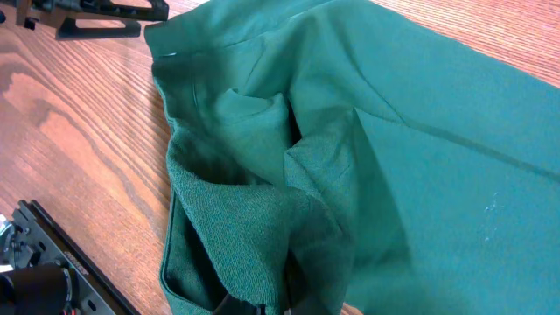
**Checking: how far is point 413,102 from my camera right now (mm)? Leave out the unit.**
240

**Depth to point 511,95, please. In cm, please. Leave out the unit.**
21.6

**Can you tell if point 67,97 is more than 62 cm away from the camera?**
No

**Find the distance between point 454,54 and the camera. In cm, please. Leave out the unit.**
23.1

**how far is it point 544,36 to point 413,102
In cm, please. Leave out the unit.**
11.0

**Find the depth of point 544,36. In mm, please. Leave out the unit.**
224

